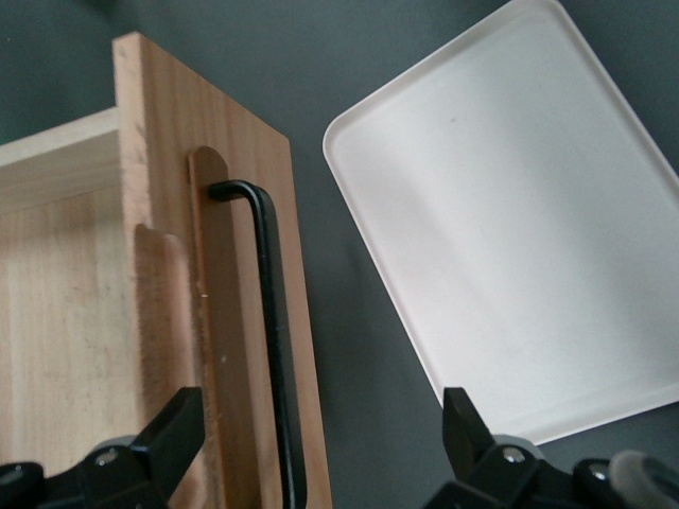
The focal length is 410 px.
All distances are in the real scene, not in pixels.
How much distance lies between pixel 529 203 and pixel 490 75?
0.134 m

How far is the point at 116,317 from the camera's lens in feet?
0.991

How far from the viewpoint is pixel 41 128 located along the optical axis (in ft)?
2.135

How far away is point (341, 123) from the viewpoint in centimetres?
45.8

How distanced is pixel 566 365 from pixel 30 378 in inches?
17.95

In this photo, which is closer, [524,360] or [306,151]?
[524,360]

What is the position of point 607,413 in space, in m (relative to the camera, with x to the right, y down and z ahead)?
(0.229, 0.138, 0.353)

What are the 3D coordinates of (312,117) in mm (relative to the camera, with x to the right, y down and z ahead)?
(-37, -160, 474)

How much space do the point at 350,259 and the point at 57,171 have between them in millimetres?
272

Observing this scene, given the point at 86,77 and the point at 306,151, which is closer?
the point at 306,151

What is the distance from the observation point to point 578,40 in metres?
0.377

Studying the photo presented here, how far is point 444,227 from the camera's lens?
0.413 metres

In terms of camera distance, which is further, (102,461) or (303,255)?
(303,255)

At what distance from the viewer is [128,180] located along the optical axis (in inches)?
6.49

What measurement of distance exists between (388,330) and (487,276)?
11.4 cm

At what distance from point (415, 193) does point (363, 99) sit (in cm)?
12.4

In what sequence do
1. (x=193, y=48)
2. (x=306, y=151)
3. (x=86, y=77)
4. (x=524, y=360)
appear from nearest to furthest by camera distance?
1. (x=524, y=360)
2. (x=306, y=151)
3. (x=193, y=48)
4. (x=86, y=77)

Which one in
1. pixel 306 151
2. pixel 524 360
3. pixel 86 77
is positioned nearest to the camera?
pixel 524 360

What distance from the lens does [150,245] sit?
16.4 centimetres

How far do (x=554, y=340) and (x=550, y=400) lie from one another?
0.178 ft

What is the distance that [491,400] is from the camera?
38.7cm

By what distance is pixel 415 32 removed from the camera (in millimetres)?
435

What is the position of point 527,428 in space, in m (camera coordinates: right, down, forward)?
(0.169, 0.161, 0.375)
